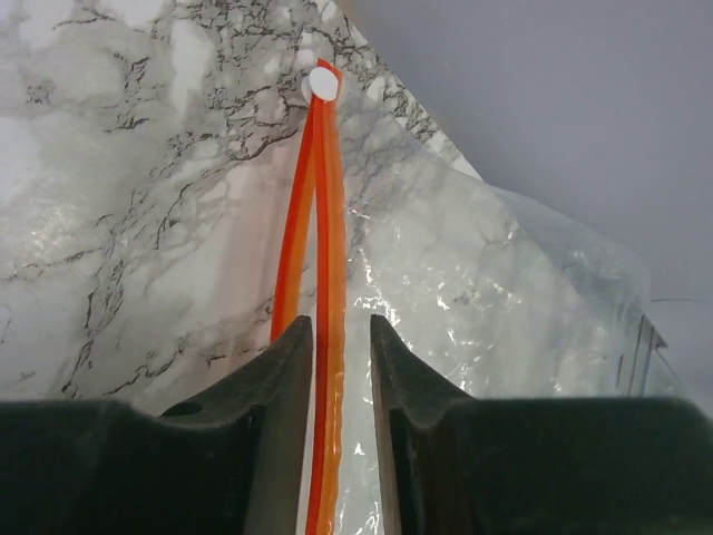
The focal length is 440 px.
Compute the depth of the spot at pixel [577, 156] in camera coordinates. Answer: about 30.3 cm
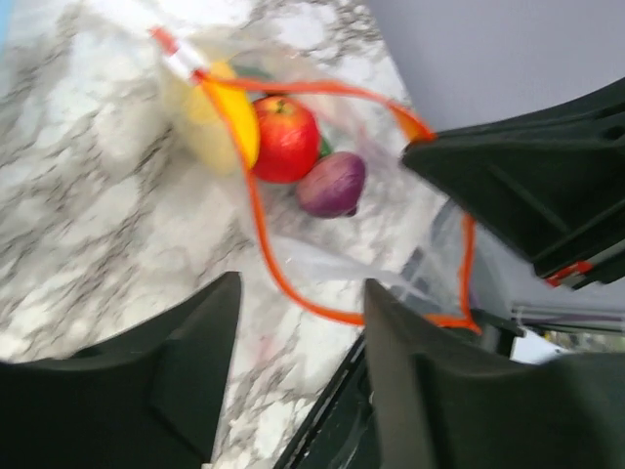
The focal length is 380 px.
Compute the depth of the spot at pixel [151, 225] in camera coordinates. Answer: about 32.1 cm
